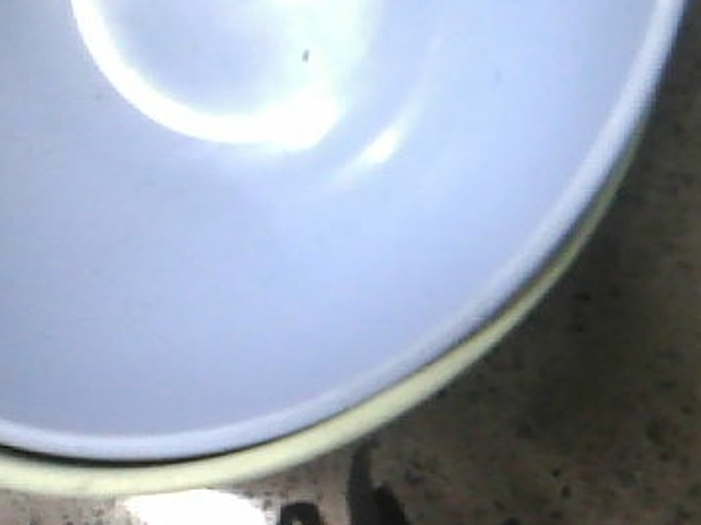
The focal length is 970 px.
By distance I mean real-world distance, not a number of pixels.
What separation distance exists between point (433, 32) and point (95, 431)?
0.265ft

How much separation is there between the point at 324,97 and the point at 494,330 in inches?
2.69

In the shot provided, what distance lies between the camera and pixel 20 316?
13.3 centimetres

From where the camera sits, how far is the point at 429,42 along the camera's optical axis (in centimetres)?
15.5

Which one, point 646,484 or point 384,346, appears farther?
point 646,484

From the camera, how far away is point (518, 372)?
0.540 ft

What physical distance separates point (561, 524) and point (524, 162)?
0.219 feet

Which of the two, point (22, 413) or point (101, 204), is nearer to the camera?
point (22, 413)

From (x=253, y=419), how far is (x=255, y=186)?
5.8 centimetres

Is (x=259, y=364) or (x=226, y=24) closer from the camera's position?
(x=259, y=364)

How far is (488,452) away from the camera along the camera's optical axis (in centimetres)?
16.2

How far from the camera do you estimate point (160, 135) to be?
0.543ft

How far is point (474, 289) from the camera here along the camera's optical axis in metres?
0.110

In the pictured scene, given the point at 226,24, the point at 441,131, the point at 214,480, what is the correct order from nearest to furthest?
1. the point at 214,480
2. the point at 441,131
3. the point at 226,24

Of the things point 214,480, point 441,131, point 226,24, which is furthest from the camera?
point 226,24

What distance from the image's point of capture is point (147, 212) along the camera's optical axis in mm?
154

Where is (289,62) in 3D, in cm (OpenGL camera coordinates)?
(-1.0, 3.4, -16.7)

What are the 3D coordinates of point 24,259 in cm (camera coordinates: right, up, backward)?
(-4.8, 0.0, -14.1)

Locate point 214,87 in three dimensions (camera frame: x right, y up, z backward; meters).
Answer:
(-0.023, 0.030, -0.168)

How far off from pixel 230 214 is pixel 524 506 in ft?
0.222

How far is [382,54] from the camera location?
162mm

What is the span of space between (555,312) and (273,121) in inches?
2.28

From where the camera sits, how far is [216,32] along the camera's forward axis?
0.169 meters
